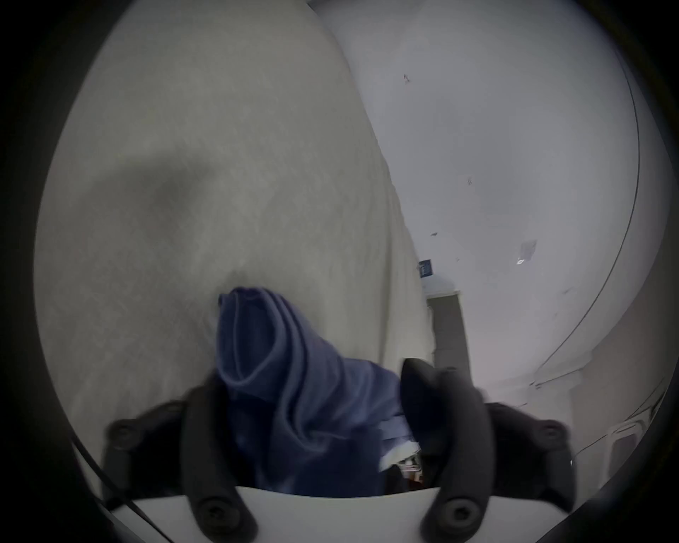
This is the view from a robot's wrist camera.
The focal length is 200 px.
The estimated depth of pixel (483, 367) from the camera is 188.1 cm.
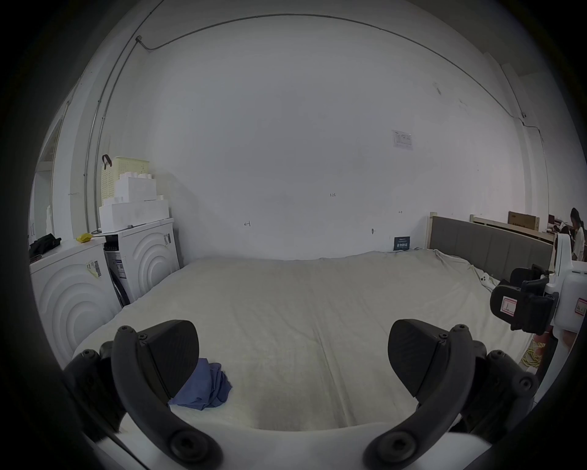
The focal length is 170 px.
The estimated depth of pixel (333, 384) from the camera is 31.6 cm.
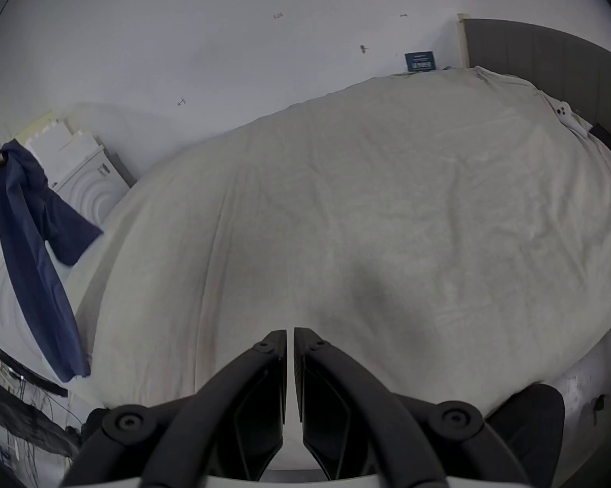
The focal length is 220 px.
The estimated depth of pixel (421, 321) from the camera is 20.3 cm.
